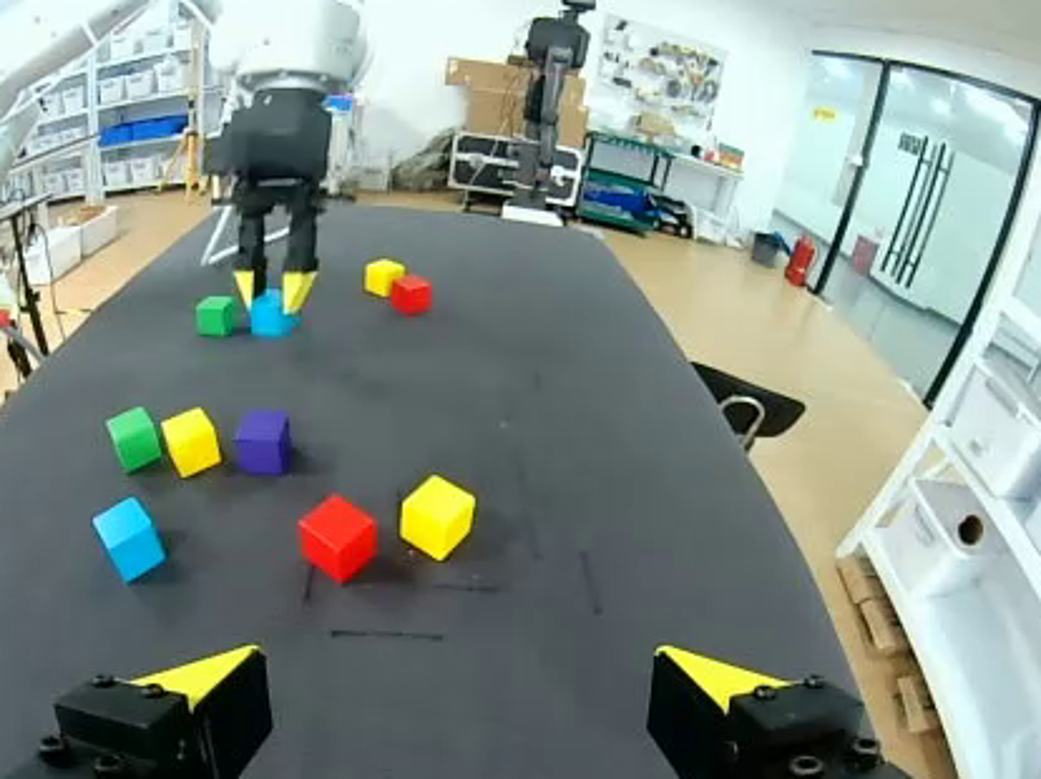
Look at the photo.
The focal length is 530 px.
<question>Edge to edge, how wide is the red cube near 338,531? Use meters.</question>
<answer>0.043 m</answer>
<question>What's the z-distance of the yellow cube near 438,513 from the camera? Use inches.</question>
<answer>11.5 in</answer>
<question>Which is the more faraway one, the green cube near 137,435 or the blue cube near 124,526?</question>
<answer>the green cube</answer>
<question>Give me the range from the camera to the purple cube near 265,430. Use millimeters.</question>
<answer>322 mm</answer>
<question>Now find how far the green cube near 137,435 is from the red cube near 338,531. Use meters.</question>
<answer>0.169 m</answer>
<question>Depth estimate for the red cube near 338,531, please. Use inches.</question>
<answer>10.7 in</answer>
